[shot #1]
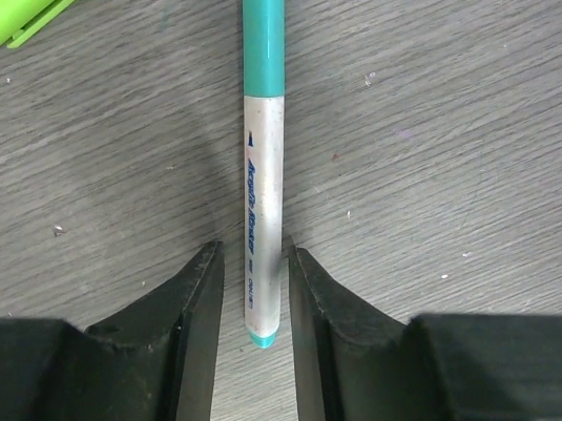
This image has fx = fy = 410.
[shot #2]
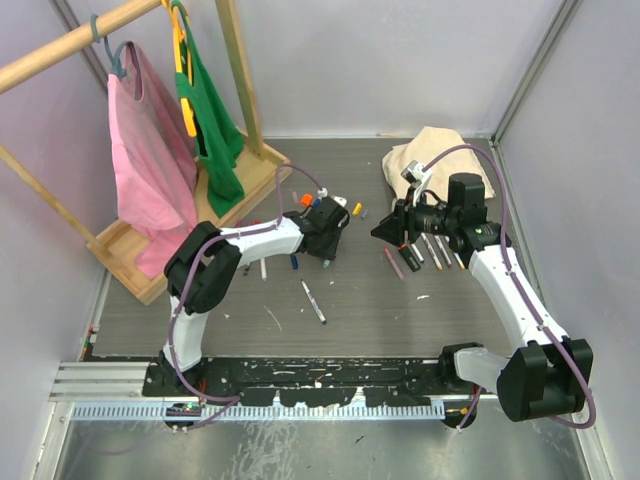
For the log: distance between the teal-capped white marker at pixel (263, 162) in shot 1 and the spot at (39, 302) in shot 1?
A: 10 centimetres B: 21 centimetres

A

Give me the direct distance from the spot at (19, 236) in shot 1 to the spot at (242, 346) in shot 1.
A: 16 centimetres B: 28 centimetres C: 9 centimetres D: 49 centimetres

C

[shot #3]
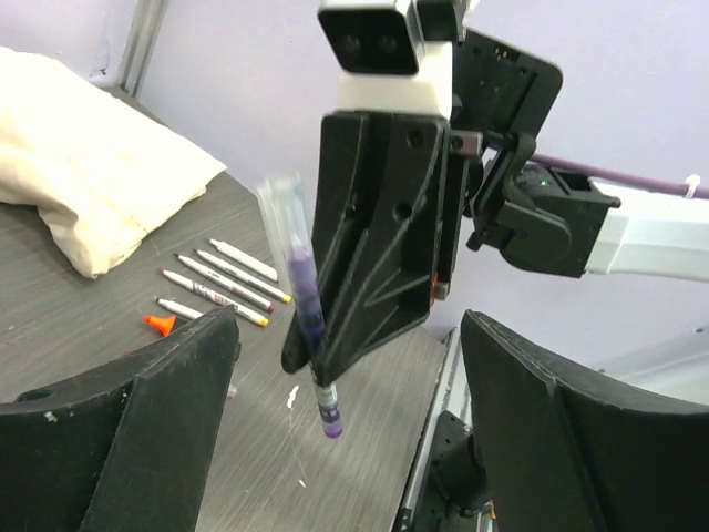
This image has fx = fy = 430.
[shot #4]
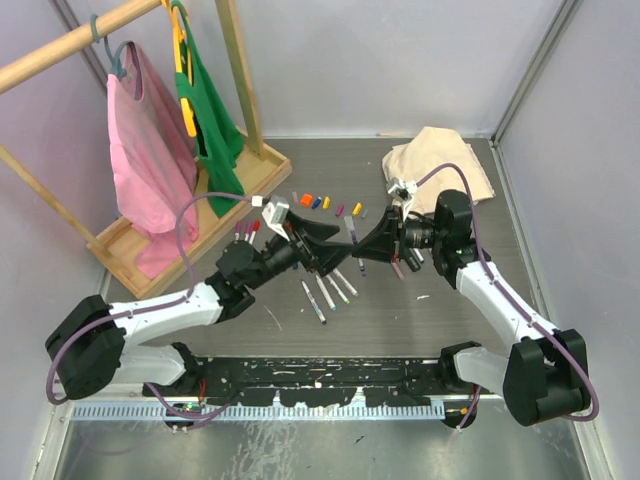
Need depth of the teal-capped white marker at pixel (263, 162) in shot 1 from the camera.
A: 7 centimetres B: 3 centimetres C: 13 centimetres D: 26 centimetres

C

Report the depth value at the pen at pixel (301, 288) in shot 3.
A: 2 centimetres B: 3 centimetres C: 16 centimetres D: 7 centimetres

C

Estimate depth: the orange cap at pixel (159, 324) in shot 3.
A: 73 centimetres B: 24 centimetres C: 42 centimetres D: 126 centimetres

C

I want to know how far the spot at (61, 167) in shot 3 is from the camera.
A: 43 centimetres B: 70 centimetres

A

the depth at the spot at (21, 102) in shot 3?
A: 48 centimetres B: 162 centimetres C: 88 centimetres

A

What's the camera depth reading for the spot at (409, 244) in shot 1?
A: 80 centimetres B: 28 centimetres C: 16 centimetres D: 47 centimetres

C

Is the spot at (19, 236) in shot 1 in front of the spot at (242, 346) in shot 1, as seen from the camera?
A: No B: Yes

B

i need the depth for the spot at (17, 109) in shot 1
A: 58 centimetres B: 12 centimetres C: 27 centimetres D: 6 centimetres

B

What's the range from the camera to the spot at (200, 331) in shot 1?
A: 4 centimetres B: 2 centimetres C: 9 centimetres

C

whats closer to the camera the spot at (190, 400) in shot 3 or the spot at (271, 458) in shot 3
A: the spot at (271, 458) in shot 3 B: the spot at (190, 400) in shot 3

B

